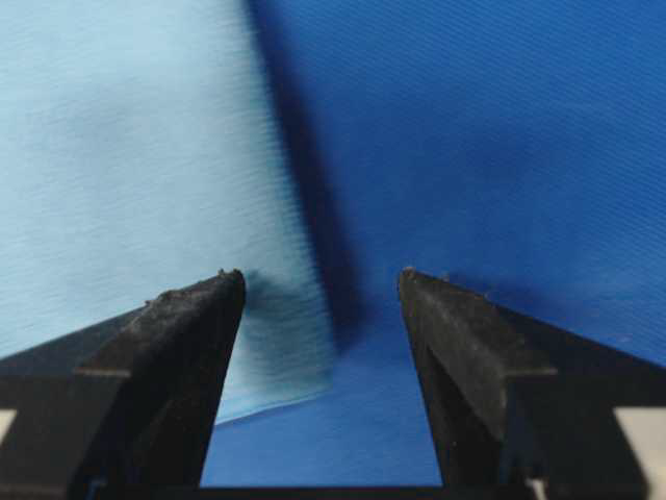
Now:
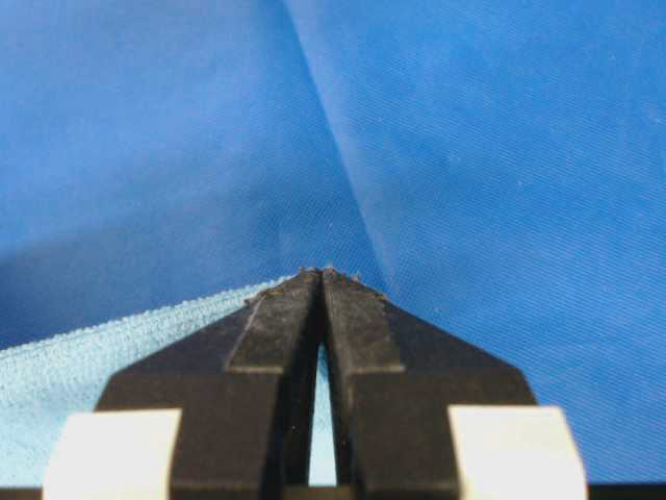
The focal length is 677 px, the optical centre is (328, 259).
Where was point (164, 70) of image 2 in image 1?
out of view
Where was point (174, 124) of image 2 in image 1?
out of view
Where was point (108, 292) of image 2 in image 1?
out of view
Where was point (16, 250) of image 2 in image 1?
out of view
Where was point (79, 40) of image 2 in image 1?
out of view
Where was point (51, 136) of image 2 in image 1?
out of view
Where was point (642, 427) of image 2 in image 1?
out of view
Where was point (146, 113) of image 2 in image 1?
out of view
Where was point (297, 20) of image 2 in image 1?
out of view
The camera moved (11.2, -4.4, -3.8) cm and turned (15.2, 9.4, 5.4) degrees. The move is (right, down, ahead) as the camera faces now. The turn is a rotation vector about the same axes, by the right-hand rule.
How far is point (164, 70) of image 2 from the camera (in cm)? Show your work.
Same point in image 1: out of view, so can't triangulate
Depth by eye ≈ 26.3 cm
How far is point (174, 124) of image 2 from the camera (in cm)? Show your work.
Same point in image 1: out of view, so can't triangulate
Depth by eye ≈ 25.8 cm
